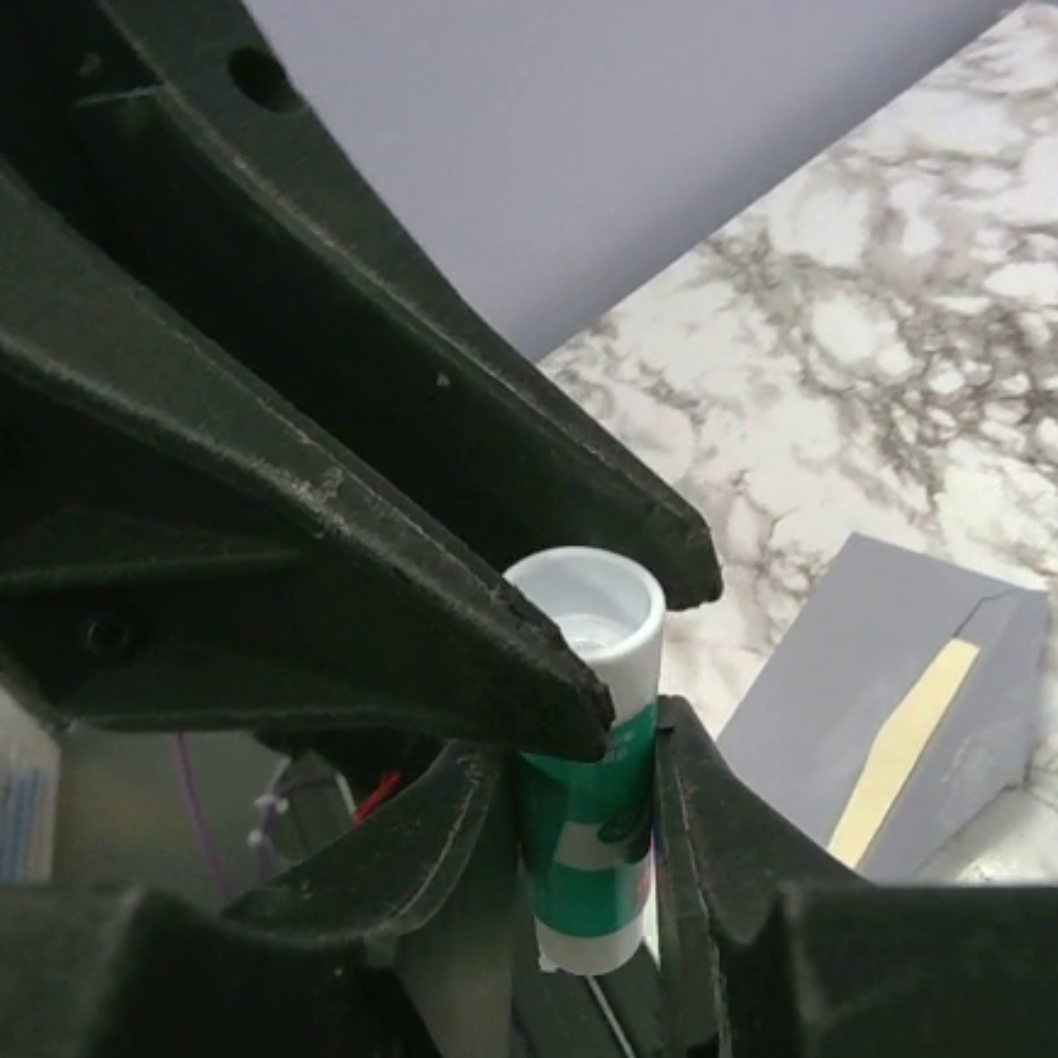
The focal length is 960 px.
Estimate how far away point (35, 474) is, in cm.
11.3
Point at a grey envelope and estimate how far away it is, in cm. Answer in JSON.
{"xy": [886, 608], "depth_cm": 55.8}
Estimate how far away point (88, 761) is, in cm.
76.6
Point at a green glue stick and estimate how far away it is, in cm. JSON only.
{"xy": [583, 815], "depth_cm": 9.7}
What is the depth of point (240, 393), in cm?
9.5
